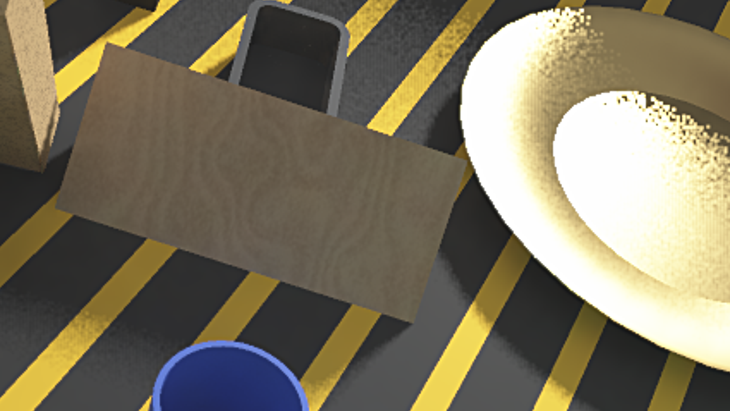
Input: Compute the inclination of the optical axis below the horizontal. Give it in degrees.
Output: approx. 43°
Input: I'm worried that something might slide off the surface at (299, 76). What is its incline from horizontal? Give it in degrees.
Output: approx. 0°
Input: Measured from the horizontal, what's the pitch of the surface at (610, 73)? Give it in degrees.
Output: approx. 19°
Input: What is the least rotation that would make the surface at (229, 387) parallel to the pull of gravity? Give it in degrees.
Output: approx. 2°
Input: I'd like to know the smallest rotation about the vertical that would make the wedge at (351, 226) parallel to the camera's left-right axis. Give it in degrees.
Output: approx. 9°
